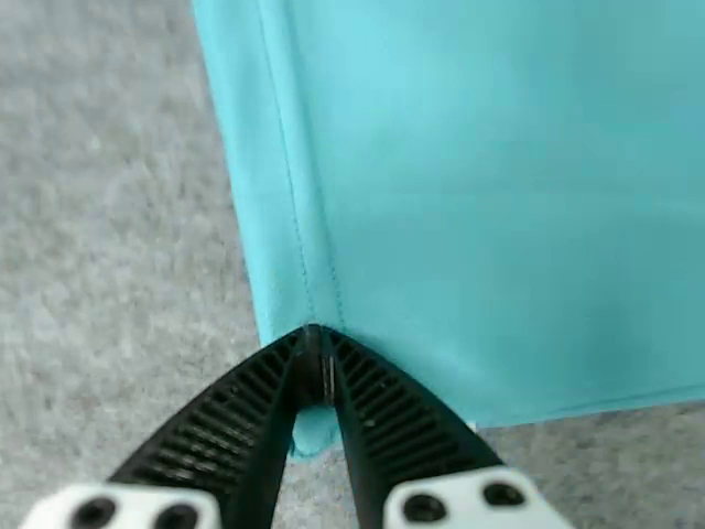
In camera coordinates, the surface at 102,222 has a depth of 135 mm.
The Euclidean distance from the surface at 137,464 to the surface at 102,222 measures 75 mm.
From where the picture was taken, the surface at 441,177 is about 129 mm away.
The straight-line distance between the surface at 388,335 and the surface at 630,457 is 82 mm.
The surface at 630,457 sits 148 mm from the camera.
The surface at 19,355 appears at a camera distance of 147 mm.
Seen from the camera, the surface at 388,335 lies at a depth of 139 mm.
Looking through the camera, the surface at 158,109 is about 128 mm away.
